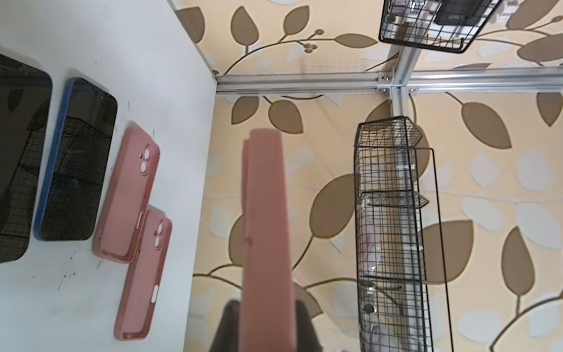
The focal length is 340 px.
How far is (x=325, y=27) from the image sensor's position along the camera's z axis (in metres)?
0.605

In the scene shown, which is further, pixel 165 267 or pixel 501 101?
pixel 501 101

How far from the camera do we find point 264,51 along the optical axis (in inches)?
27.02

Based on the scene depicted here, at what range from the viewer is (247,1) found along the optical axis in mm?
547

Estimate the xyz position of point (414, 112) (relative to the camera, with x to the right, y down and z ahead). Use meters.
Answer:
(0.289, -0.132, 0.741)

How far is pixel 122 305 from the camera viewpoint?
43.1 centimetres

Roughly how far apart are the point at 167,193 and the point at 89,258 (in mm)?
179

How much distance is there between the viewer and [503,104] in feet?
2.383

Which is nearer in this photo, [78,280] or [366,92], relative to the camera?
[78,280]

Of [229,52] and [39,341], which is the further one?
[229,52]

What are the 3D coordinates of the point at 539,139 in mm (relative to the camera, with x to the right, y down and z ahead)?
(520, -74, 704)

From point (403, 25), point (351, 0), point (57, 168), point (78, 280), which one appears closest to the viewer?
point (57, 168)

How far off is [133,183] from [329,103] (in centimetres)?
48.9

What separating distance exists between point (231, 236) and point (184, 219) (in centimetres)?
15.6

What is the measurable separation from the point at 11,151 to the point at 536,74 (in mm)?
884

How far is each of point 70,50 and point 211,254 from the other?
50.0 centimetres

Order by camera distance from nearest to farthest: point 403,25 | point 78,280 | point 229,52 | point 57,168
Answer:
point 57,168 → point 403,25 → point 78,280 → point 229,52

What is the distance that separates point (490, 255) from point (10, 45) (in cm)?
76.5

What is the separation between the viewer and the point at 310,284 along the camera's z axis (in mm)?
700

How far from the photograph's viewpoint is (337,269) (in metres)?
0.699

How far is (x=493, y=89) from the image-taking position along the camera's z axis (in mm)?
731

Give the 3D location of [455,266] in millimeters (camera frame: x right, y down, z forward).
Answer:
(319, 150, 667)

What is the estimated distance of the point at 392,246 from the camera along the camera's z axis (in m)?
0.659
